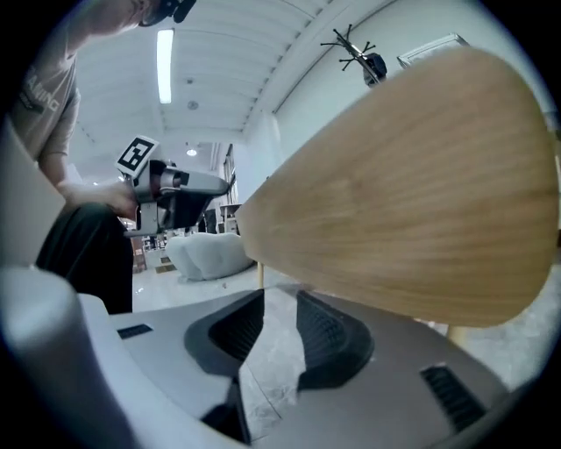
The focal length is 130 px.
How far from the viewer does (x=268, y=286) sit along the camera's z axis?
0.843 m

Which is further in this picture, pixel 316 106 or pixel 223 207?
pixel 223 207

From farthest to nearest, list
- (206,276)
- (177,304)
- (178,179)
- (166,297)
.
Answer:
(206,276), (166,297), (177,304), (178,179)

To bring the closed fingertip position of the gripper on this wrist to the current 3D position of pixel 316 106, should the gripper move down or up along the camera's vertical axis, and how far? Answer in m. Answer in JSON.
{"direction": "up", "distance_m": 1.602}

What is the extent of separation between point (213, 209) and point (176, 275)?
5.851 feet

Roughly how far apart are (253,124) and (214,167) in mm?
6396

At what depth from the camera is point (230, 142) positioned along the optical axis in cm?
283.0

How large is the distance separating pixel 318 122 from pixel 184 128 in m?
2.928

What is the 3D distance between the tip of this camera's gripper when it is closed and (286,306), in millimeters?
587

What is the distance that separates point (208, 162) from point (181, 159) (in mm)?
1756

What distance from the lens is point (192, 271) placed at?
1027 millimetres

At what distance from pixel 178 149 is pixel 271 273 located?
7.756m

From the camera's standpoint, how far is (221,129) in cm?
263.0

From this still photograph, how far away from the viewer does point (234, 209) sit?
9.585ft

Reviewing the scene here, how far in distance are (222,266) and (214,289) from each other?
0.803 feet

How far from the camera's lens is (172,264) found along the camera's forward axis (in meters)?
1.593

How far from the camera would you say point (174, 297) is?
2.473ft

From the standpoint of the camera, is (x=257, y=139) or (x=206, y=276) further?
(x=257, y=139)

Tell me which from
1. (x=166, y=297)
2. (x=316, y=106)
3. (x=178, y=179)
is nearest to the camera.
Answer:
(x=178, y=179)

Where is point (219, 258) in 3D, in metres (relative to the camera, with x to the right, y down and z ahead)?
(-0.544, 0.281, 1.063)

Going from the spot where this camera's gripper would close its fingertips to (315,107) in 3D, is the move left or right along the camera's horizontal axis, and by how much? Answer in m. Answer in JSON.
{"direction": "right", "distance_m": 0.428}

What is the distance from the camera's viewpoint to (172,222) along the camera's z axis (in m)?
0.194

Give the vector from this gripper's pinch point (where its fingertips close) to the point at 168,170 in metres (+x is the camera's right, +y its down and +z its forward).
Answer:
(-0.164, -0.136, 0.048)

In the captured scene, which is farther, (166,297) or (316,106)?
(316,106)

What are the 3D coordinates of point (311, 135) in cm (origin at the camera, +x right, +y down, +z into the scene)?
(37.7, -118.3, 152.4)

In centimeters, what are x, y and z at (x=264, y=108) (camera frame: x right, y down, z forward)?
(-35.6, -225.9, 205.1)

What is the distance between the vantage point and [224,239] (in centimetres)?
110.0
